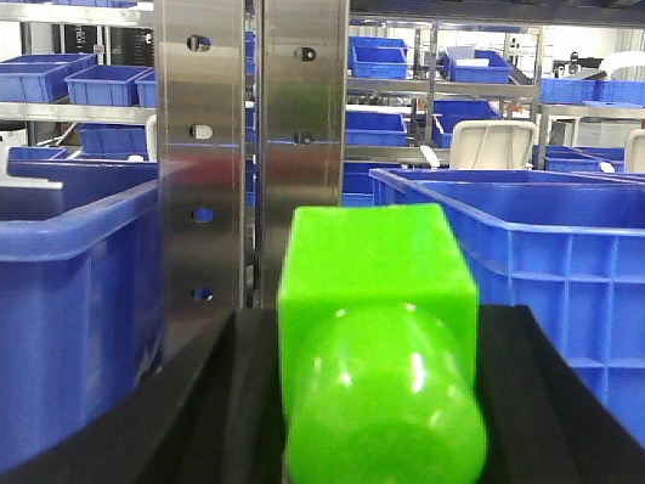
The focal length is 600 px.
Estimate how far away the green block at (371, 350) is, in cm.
9.2
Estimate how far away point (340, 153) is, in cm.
33.1
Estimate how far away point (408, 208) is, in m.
0.116
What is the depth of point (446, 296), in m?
0.088
